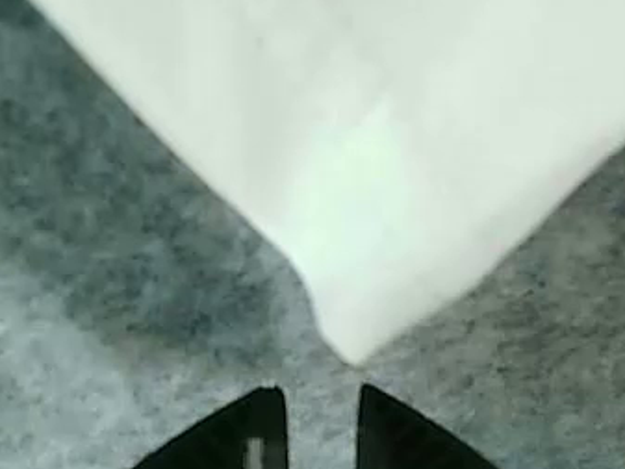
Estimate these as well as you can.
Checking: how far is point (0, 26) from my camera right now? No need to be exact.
0.08 m from the camera.
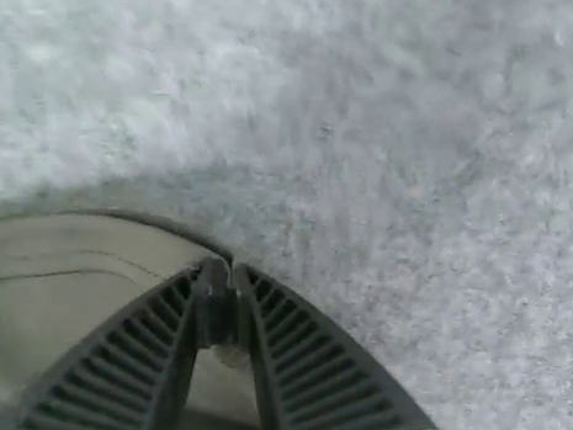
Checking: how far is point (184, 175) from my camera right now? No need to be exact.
0.17 m from the camera.
